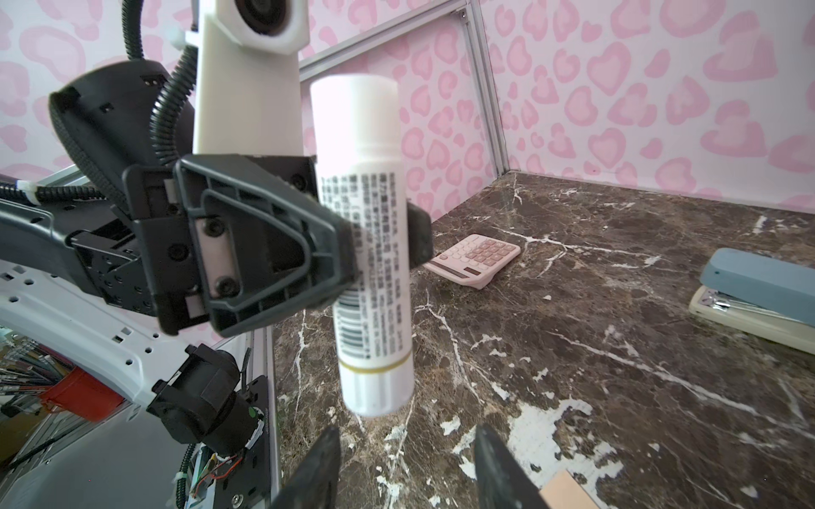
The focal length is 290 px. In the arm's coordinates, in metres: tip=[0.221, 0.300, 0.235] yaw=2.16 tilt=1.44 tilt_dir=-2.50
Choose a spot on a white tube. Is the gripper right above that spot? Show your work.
White tube: pixel (355, 101)
Where the gripper would land: (401, 418)
Gap right in the image ~ 0.022 m, after correcting for the viewing angle (in raw pixels, the point is left of the landing spot)
Gap up in the image ~ 0.027 m
Image right, in the arm's axes = (cos(yaw), sin(yaw)) = (cos(2.16), sin(2.16)) = (-0.556, 0.831)
Image up, in the arm's axes = (-sin(yaw), cos(yaw)) = (-0.831, -0.556)
Move = gap right * image right + gap up * image up = 0.022 * (-0.556, 0.831) + 0.027 * (-0.831, -0.556) = (-0.035, 0.003) m
Target = tip + move = (0.221, 0.300) + (-0.035, 0.003) = (0.186, 0.303) m
Distance to move = sqrt((-0.035)**2 + 0.003**2) = 0.035 m
Lined up (within 0.02 m)? 0.035 >= 0.02, so no
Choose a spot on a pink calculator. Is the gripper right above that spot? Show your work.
Pink calculator: pixel (471, 262)
Where the gripper would land: (401, 418)
Gap right in the image ~ 0.036 m
Gap up in the image ~ 0.352 m
Image right, in the arm's axes = (cos(yaw), sin(yaw)) = (cos(2.16), sin(2.16)) = (-0.556, 0.831)
Image up, in the arm's axes = (-sin(yaw), cos(yaw)) = (-0.831, -0.556)
Move = gap right * image right + gap up * image up = 0.036 * (-0.556, 0.831) + 0.352 * (-0.831, -0.556) = (-0.313, -0.166) m
Target = tip + move = (0.221, 0.300) + (-0.313, -0.166) = (-0.092, 0.134) m
Distance to move = sqrt((-0.313)**2 + (-0.166)**2) = 0.354 m
Lined up (within 0.02 m)? 0.354 >= 0.02, so no
